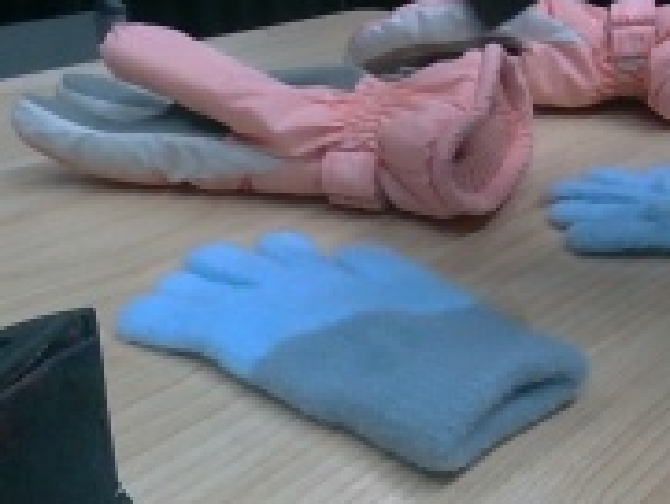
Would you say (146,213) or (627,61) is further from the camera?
(627,61)

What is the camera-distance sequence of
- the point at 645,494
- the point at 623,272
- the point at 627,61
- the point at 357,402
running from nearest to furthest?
the point at 645,494
the point at 357,402
the point at 623,272
the point at 627,61

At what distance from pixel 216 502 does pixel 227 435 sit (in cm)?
2.4

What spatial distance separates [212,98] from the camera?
0.32 meters

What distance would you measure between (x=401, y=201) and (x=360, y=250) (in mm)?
34

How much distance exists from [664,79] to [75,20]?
1.30m

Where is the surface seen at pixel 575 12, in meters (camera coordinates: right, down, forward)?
(0.123, -0.121, 0.408)

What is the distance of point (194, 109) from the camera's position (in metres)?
0.33

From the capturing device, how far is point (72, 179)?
0.37 m

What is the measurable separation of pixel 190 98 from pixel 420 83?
0.292 feet

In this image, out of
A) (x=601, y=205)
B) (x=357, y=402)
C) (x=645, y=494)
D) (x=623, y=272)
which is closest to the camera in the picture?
(x=645, y=494)

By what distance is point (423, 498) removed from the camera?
0.590 ft

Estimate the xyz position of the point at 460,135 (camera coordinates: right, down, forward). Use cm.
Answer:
(4.5, -4.1, 28.4)

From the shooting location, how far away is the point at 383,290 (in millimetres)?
247

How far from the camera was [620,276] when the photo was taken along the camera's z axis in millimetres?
267

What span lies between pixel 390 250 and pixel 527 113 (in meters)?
0.10

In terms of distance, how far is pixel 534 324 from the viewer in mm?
243

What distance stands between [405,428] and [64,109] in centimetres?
23.2

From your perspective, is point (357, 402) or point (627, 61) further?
point (627, 61)

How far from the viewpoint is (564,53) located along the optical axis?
0.40m

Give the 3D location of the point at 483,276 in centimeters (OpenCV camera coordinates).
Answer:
(5.1, 0.8, 27.2)

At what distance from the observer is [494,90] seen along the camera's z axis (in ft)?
1.00

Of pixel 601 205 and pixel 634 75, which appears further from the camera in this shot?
pixel 634 75
